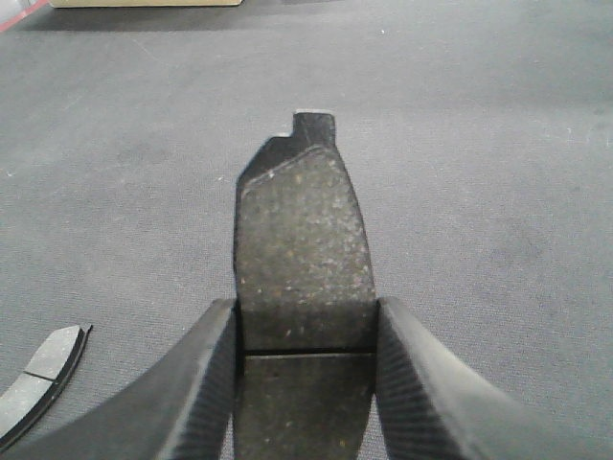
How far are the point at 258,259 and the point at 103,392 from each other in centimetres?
32.0

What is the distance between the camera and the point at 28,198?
0.558 m

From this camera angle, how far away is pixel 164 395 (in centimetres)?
7.7

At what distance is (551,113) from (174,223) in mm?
449

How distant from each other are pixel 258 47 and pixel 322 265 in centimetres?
74.4

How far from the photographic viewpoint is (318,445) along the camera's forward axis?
12.0cm

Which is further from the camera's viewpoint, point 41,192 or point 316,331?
point 41,192

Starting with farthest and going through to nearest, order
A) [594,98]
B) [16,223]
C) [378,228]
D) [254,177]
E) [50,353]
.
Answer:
[594,98] > [16,223] > [378,228] > [50,353] > [254,177]

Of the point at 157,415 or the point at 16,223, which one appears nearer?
the point at 157,415

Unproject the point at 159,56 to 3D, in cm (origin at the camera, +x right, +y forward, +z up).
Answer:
(-24.8, 81.6, 27.0)

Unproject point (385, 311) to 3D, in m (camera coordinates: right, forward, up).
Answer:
(0.019, 0.113, -0.023)

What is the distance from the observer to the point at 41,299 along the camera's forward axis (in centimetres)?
44.3

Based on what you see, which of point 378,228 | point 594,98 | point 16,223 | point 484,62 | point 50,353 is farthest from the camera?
point 484,62

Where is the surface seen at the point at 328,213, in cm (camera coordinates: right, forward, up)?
(0.5, 11.3, 0.0)

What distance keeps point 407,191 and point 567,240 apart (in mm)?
151

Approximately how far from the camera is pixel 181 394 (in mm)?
77

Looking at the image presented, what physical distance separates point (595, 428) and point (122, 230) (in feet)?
1.446

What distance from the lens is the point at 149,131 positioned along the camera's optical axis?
637 millimetres

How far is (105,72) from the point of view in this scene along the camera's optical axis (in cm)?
79.4

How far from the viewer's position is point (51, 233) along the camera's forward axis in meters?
0.509

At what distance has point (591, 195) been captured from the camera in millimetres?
459

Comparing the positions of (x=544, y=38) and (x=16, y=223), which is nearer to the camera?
(x=16, y=223)

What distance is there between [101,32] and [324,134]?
0.968 m
